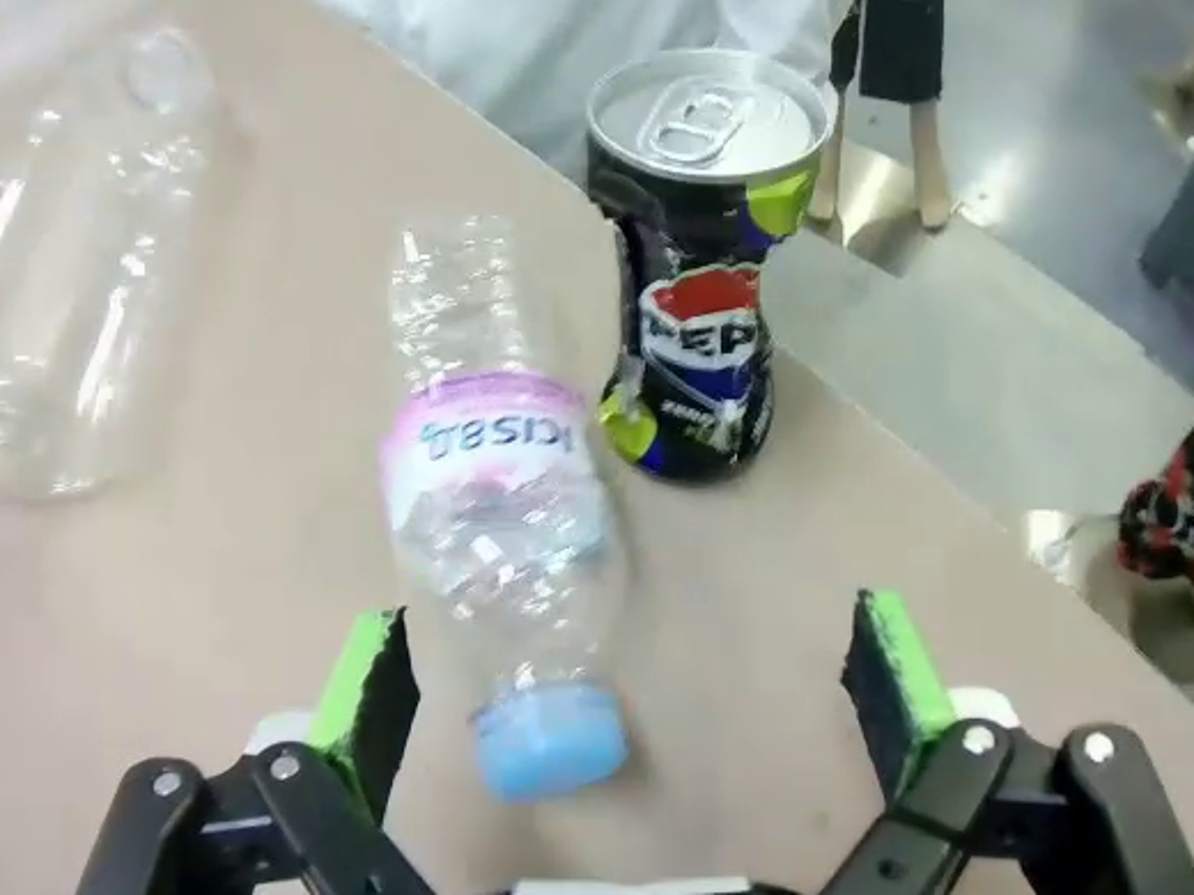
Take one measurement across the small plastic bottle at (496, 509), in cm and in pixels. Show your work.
Physical size ~ 5.0 cm
Edges: (395, 534), (601, 485)
Size in pixels = sqrt((601 - 395)**2 + (534 - 485)**2) = 212 px
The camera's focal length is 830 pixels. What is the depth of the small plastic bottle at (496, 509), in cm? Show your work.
Depth = focal length * physical size / size in pixels = 830 * 5.0 / 212 = 19.6 cm
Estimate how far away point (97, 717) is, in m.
0.201
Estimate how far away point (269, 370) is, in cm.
27.5
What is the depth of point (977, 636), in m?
0.204
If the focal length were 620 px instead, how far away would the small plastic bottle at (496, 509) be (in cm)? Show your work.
Depth = focal length * physical size / size in pixels = 620 * 5.0 / 212 = 14.6 cm
